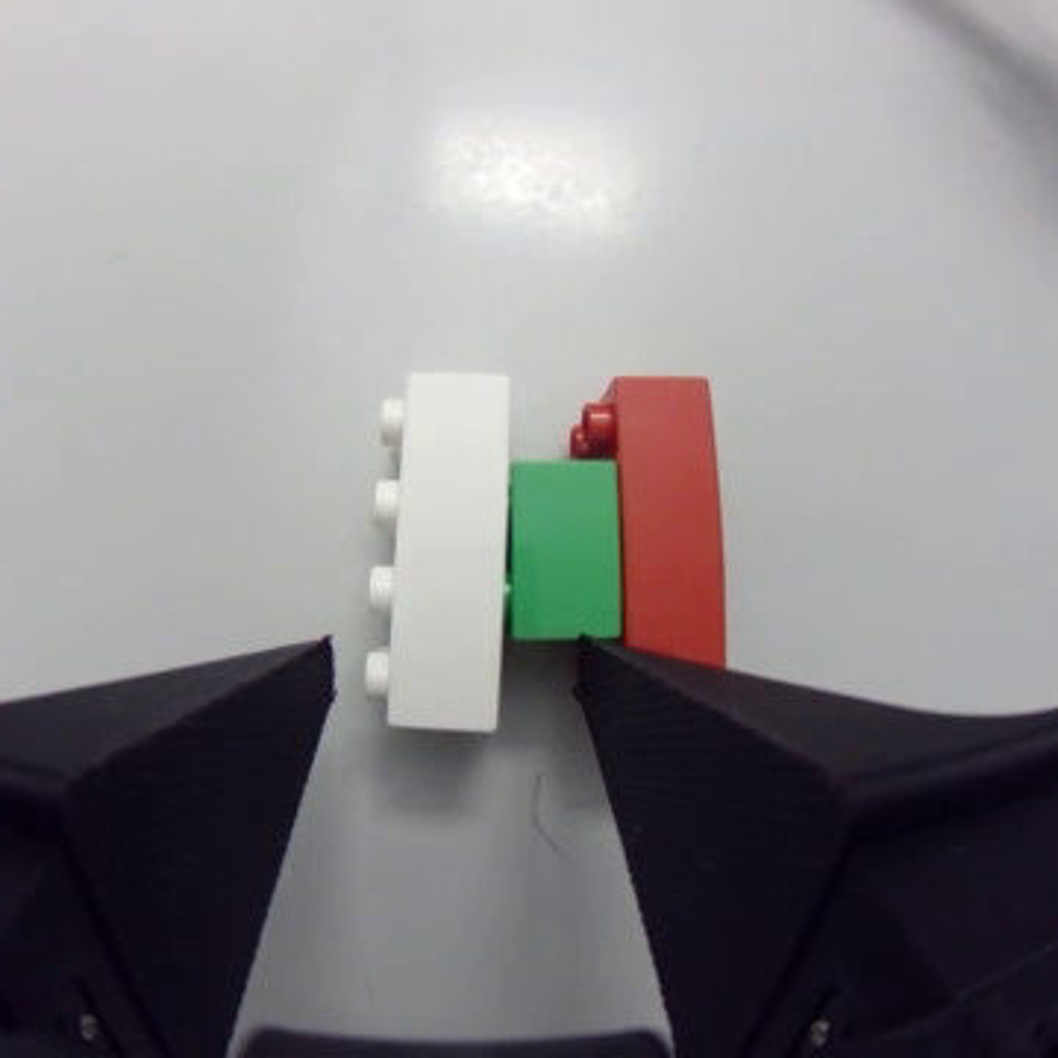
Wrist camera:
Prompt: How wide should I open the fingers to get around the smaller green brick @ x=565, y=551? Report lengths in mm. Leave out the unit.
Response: 19

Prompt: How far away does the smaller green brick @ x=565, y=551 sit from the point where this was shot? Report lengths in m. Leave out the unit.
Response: 0.113

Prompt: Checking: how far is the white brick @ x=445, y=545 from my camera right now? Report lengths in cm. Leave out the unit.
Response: 11.5

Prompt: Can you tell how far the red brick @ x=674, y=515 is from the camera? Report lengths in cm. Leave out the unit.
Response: 11.3

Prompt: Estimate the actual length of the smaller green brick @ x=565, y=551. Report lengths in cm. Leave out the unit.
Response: 3.1

